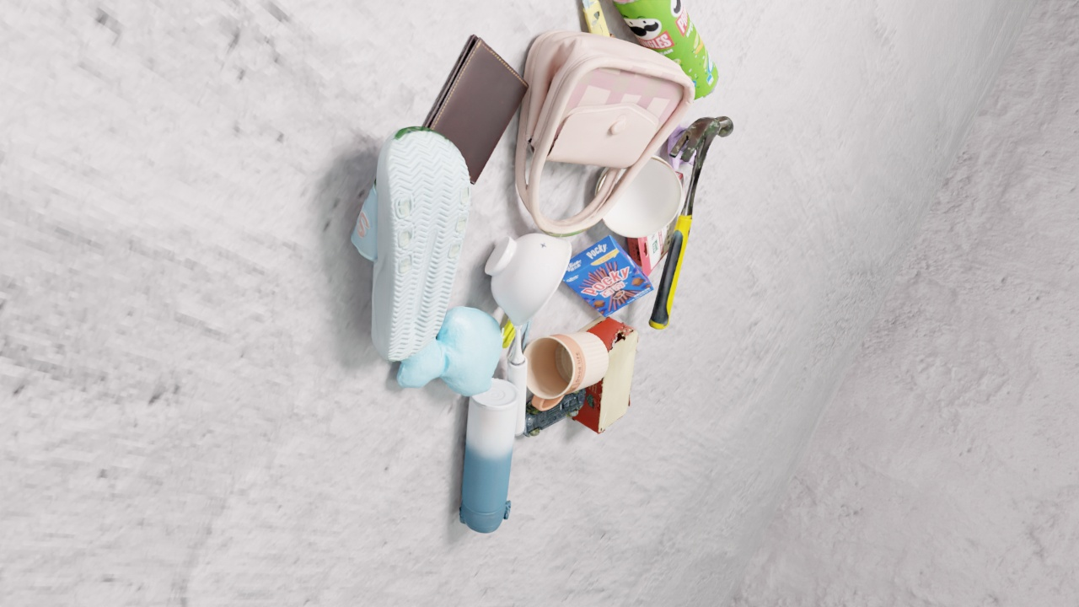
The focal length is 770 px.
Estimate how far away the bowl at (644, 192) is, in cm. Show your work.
Opposite edges: (672, 167), (618, 235)
Real size ≈ 11.5 cm
Apparent size = sqrt((672 - 618)^2 + (235 - 167)^2) = 87 px
Depth = focal length * real size / apparent size = 770 * 11.5 / 87 = 101.8 cm
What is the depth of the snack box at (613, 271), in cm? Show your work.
Opposite edges: (581, 251), (628, 304)
Real size ≈ 9.8 cm
Apparent size = sqrt((628 - 581)^2 + (304 - 251)^2) = 71 px
Depth = focal length * real size / apparent size = 770 * 9.8 / 71 = 106.3 cm
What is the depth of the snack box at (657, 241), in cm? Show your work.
Opposite edges: (683, 174), (628, 253)
Real size ≈ 14.3 cm
Apparent size = sqrt((683 - 628)^2 + (253 - 174)^2) = 96 px
Depth = focal length * real size / apparent size = 770 * 14.3 / 96 = 114.7 cm
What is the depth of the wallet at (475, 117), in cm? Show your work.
Opposite edges: (523, 80), (470, 181)
Real size ≈ 11.6 cm
Apparent size = sqrt((523 - 470)^2 + (181 - 80)^2) = 114 px
Depth = focal length * real size / apparent size = 770 * 11.6 / 114 = 78.4 cm
